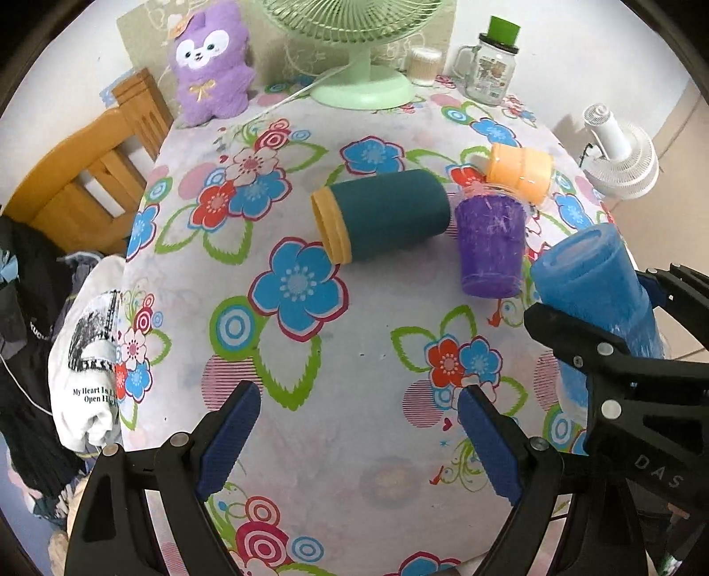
1. Could you estimate how far the surface at (289,142) is from the camera? Reply in plain English.
It's about 297 mm away.
2. Distance, the surface at (136,229) to the surface at (343,168)? Reply in plain English.
The distance is about 276 mm.
3. Tell me the distance between the surface at (289,142) and the surface at (153,290). Reply in plain English.
Roughly 244 mm in a straight line.
